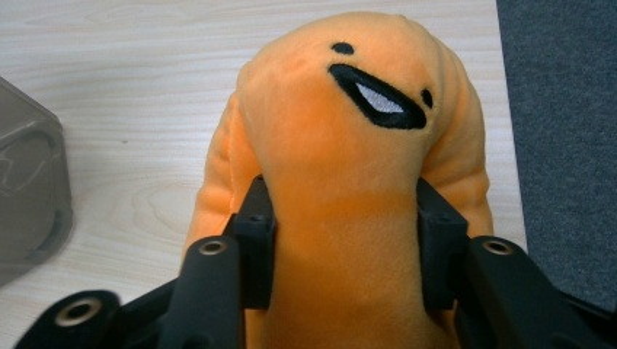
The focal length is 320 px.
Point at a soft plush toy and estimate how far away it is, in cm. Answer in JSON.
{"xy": [352, 115], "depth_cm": 7.0}
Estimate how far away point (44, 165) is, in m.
0.204
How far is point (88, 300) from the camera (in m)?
0.057
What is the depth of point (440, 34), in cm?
20.9
